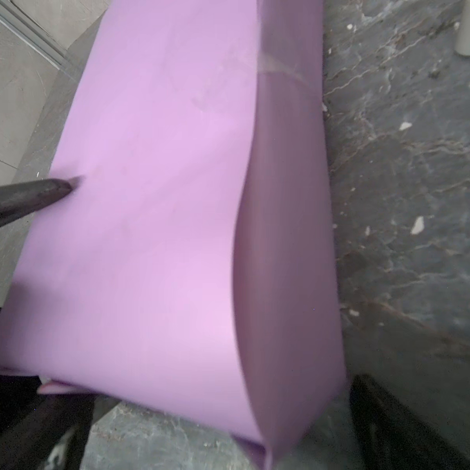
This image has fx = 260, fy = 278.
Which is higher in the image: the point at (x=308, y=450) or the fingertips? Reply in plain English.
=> The fingertips are higher in the image.
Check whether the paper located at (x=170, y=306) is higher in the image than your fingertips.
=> Yes.
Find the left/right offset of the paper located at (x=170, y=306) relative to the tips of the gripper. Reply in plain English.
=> The side-to-side move that centers the gripper on the paper located at (x=170, y=306) is 1.2 cm to the left.
